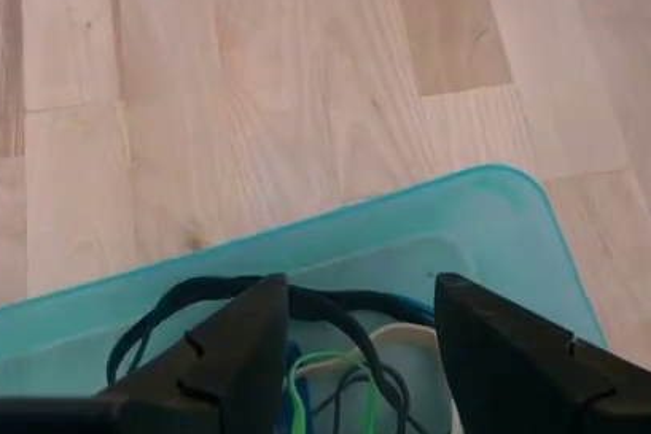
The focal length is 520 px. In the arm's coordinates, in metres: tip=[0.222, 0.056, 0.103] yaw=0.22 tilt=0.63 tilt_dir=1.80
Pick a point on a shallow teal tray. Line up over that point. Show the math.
Shallow teal tray: pixel (468, 224)
Spot straight below the gripper: (337, 319)
Gap right in the image ≈ 0.060 m
Gap up in the image ≈ 0.042 m
Image right, in the arm's axes = (cos(yaw), sin(yaw)) = (cos(0.22), sin(0.22)) = (0.976, 0.218)
Image up, in the arm's axes = (-sin(yaw), cos(yaw)) = (-0.218, 0.976)
Move = gap right · image right + gap up · image up = 0.060 · (0.976, 0.218) + 0.042 · (-0.218, 0.976) = (0.049, 0.054) m
Target = tip + move = (0.222, 0.056) + (0.049, 0.054) = (0.271, 0.110) m
Distance to move = √(0.049² + 0.054²) = 0.073 m
Lined up to begin with (within 0.02 m)? 0.073 ≥ 0.02, so no
